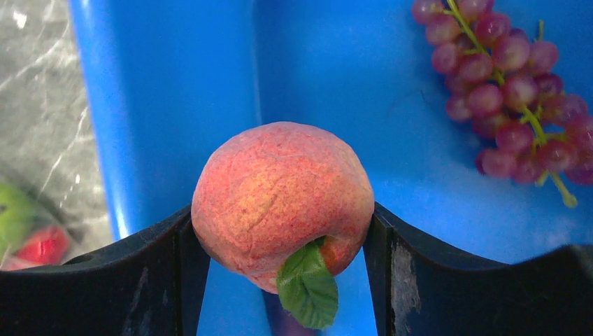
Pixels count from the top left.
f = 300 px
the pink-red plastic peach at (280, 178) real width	6.5 cm
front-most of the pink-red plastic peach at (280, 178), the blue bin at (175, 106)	the pink-red plastic peach
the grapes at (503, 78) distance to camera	17.3 cm
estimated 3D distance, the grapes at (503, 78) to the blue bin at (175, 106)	17.8 cm
